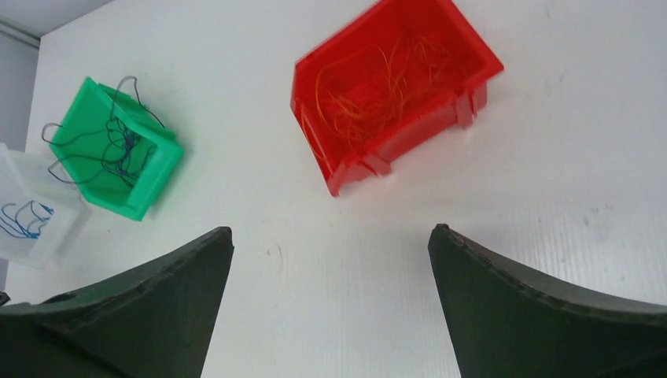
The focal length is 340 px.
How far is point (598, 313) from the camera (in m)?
0.056
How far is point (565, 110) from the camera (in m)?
0.296
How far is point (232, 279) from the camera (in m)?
0.416
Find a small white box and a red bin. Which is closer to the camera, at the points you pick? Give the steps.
Small white box: at (42, 208), depth: about 54.8 cm
Red bin: at (390, 82), depth: about 35.7 cm
Comparison: 35.7 < 54.8
Closer: red bin
